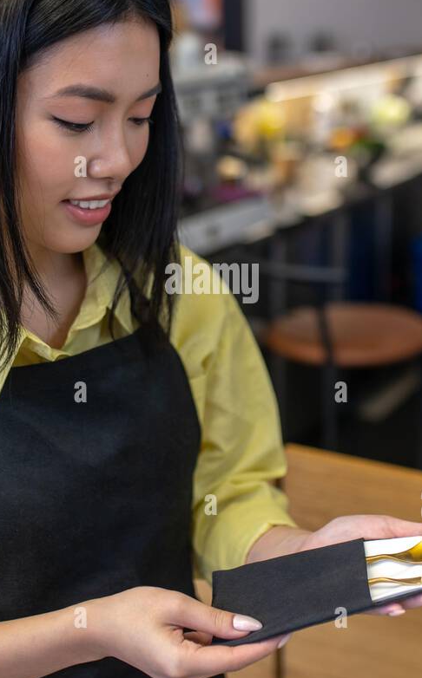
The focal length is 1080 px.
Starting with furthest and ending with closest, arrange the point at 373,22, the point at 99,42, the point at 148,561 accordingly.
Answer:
1. the point at 373,22
2. the point at 148,561
3. the point at 99,42

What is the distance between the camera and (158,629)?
0.93 meters

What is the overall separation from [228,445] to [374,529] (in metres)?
0.22

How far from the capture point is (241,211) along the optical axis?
310 centimetres

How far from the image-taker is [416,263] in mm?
4405

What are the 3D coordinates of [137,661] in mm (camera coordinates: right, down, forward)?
(-64, 280, 947)

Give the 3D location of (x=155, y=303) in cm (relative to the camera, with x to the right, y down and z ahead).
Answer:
(-6, -4, 115)

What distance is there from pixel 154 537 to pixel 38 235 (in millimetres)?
339

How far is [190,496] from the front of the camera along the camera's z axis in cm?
119

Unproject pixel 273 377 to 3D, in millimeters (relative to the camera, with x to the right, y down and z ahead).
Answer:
(204, 126, 3557)

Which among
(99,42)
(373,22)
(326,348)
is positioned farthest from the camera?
(373,22)

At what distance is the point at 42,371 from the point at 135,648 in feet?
0.95

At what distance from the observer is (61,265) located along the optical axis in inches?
44.4

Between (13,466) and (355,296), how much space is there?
3.24 metres

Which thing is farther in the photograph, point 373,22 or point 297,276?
point 373,22

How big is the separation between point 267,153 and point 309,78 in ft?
3.59

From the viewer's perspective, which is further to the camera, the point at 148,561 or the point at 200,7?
the point at 200,7

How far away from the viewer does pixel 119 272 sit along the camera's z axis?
1.14 meters

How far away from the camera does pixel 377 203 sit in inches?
162

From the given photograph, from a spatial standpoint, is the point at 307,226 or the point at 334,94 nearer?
the point at 307,226

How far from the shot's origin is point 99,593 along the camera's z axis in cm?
109

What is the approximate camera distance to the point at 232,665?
0.93 meters

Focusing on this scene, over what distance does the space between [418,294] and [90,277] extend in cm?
341
